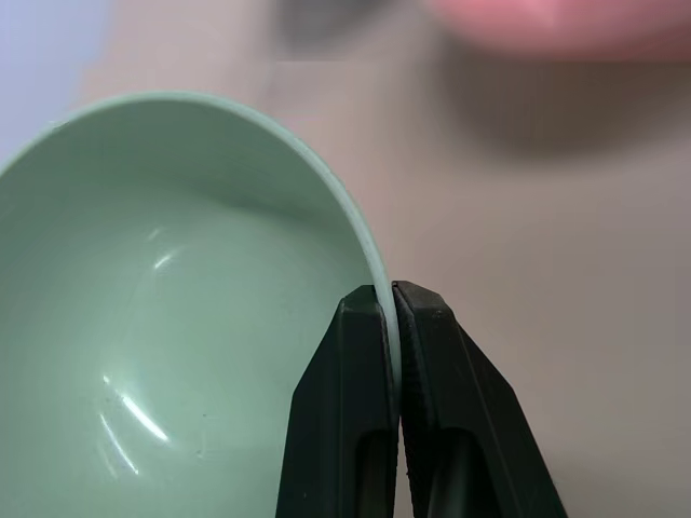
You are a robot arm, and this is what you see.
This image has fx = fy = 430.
**Find the depth of the spot at pixel (181, 435).
Options: 26 cm | 14 cm**
14 cm

**how much deeper in the frame is the spot at pixel (135, 257) than the spot at pixel (390, 301)
Options: 13 cm | 6 cm**
6 cm

**camera to the spot at pixel (198, 228) distance pls
Options: 37 cm | 22 cm | 13 cm | 8 cm**
13 cm

